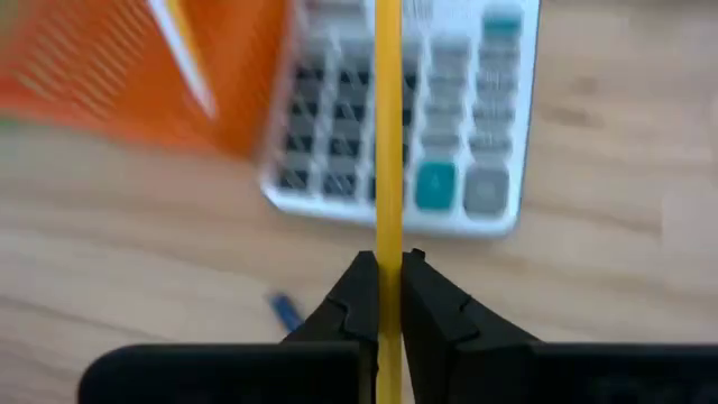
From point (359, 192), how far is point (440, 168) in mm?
37

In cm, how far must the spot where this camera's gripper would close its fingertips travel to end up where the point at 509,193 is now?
7.6

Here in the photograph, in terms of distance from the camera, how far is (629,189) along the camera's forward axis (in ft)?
0.544

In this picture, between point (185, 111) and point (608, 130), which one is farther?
point (185, 111)

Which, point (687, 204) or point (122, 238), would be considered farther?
point (122, 238)

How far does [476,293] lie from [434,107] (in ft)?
0.281

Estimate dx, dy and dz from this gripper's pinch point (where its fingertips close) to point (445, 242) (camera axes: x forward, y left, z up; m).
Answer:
(0.061, -0.031, 0.000)

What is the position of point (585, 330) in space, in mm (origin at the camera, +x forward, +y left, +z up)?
(153, -97, -54)

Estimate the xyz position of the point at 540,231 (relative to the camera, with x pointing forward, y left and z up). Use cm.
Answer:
(16.6, -8.4, -1.3)

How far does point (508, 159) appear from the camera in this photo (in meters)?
0.157

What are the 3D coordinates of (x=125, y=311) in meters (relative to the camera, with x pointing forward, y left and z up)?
(0.180, 0.115, -0.054)

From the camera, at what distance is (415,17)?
17.1 centimetres

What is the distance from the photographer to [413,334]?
0.277 feet

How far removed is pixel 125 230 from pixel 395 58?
0.558 ft

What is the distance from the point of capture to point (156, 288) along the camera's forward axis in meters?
0.181

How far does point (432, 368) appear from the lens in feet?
0.236

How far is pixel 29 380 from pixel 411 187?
0.207 m

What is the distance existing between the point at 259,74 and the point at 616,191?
0.568ft

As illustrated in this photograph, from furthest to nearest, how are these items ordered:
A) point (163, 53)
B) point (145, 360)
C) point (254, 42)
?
point (163, 53) → point (254, 42) → point (145, 360)

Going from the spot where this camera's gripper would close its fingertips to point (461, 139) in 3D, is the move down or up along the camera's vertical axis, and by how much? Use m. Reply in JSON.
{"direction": "up", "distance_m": 0.047}

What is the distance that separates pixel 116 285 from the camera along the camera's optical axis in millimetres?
184

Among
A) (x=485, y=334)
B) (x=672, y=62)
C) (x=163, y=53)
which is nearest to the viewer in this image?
(x=485, y=334)

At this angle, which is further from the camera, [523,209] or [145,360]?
[523,209]

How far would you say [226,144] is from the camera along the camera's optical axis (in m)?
0.159

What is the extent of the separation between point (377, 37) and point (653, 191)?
150mm

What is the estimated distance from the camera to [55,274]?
190mm

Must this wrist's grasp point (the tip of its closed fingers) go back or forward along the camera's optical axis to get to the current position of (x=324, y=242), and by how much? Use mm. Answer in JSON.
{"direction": "forward", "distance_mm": 68}
